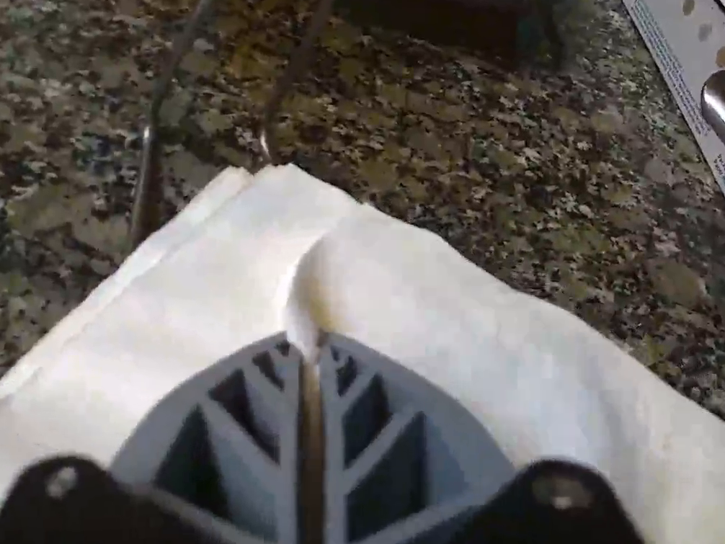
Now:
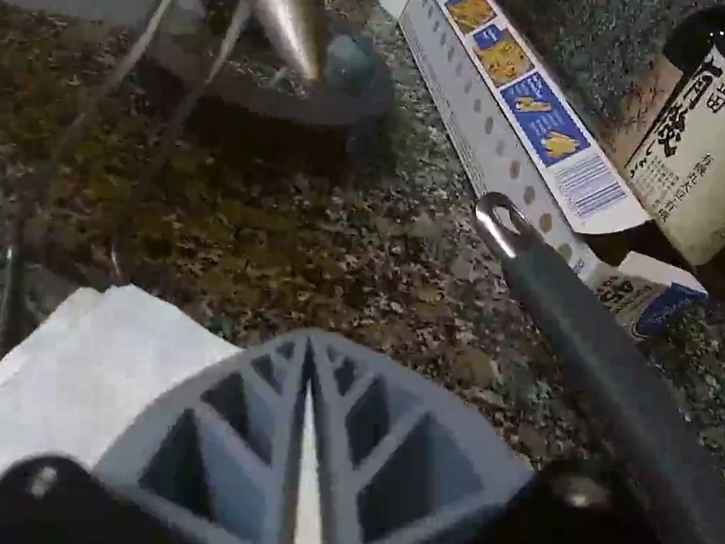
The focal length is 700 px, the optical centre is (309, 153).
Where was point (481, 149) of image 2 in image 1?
[677, 35]
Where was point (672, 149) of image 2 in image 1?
out of view
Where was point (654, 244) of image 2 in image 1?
out of view
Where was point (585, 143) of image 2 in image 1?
out of view
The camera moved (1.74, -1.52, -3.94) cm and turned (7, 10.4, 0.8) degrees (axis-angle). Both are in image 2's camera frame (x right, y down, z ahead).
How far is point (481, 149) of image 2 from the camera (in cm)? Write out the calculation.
Match in image 1: (677, 35)
Lens distortion: too large to triangulate
Estimated depth ≈ 39.7 cm
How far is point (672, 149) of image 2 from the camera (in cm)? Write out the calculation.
Match in image 1: out of view, so can't triangulate
Estimated depth ≈ 35.3 cm
